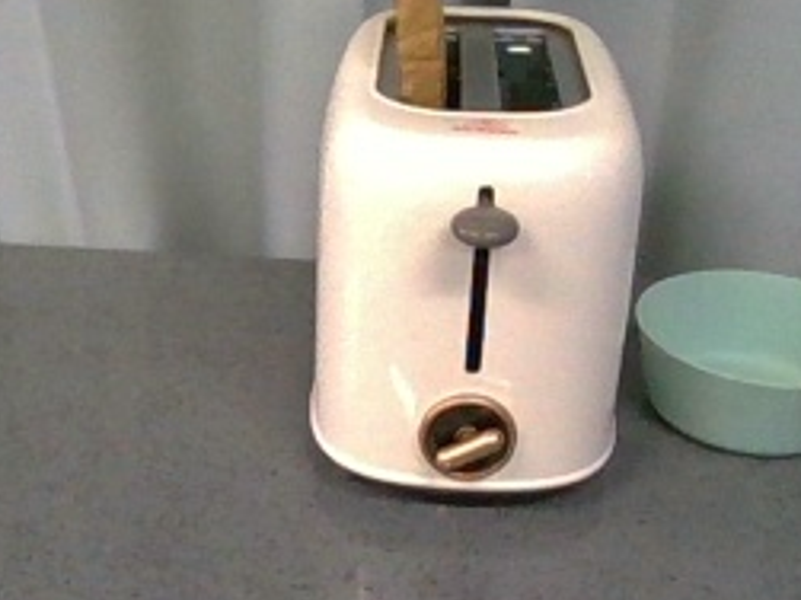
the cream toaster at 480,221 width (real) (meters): 0.123
